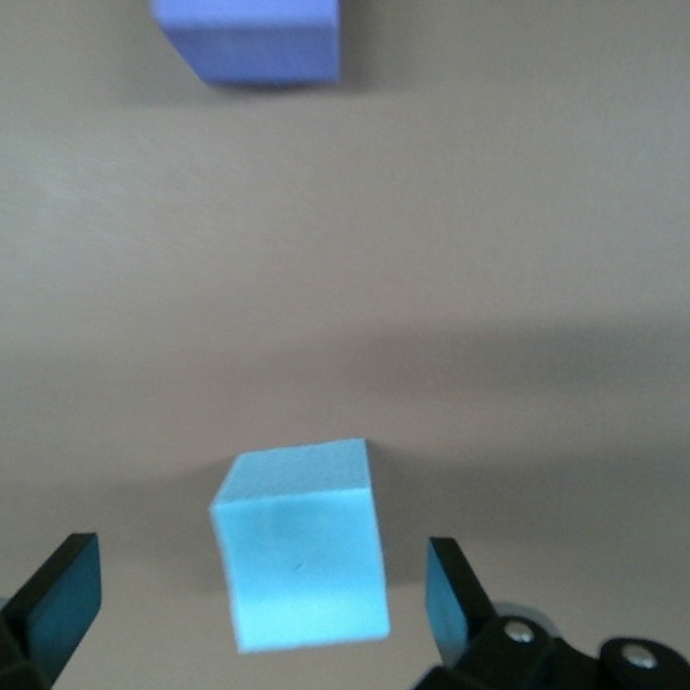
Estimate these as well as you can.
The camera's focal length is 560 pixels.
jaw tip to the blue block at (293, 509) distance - 3.3 centimeters.
